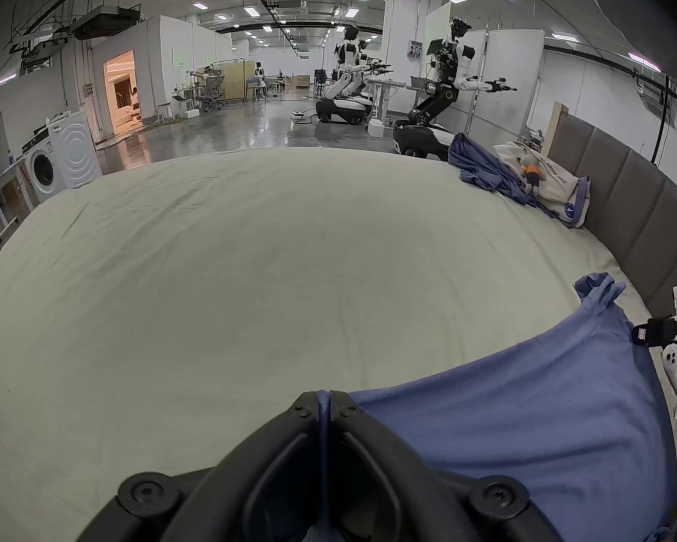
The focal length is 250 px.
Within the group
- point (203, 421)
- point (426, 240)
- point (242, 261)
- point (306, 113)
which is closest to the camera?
point (203, 421)

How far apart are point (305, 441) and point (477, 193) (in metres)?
0.634

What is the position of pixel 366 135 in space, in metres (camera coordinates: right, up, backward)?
(0.366, 1.722, -2.841)

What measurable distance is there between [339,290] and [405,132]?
89.01 inches

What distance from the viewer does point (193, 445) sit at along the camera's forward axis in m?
0.126

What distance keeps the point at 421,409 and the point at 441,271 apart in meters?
0.188

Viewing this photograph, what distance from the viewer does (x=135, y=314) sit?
199 mm

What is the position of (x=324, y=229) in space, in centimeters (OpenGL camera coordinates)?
(-1.8, 5.7, -33.6)

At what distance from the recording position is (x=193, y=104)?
4259mm

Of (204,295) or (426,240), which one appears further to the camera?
(426,240)

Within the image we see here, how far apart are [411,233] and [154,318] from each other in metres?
0.344

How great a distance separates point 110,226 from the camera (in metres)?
0.318

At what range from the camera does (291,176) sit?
18.57 inches

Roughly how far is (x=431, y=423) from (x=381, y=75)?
4042 mm

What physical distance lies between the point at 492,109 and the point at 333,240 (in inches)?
120.60

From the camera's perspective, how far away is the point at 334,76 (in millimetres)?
3031

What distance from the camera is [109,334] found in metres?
0.175

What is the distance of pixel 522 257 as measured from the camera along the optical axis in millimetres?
350

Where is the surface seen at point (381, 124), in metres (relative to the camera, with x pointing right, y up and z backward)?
(0.565, 1.854, -2.775)

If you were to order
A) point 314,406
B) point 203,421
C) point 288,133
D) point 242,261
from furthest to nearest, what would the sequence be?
point 288,133 > point 242,261 > point 203,421 > point 314,406

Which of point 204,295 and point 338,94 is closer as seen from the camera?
point 204,295

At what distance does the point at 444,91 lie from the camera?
1.748 m

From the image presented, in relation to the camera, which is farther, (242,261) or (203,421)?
(242,261)
